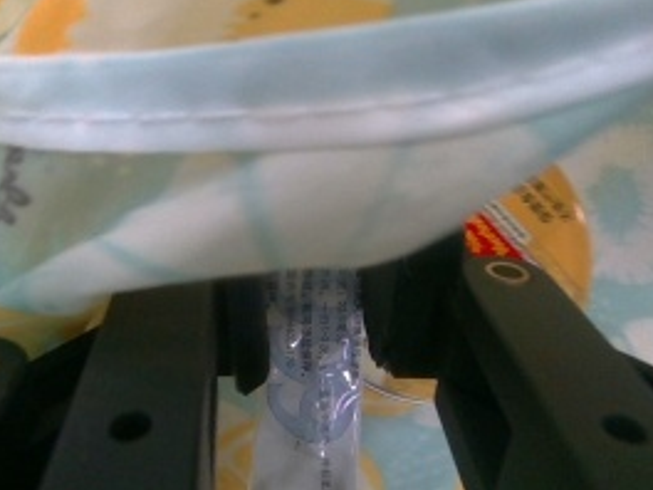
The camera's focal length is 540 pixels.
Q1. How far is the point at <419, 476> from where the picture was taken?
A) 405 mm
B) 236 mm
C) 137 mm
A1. C)

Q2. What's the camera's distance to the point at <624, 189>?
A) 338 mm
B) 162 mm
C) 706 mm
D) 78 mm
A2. B)

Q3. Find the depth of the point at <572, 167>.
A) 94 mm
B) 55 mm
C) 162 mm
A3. C)

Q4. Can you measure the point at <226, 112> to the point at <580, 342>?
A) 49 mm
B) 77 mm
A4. A)

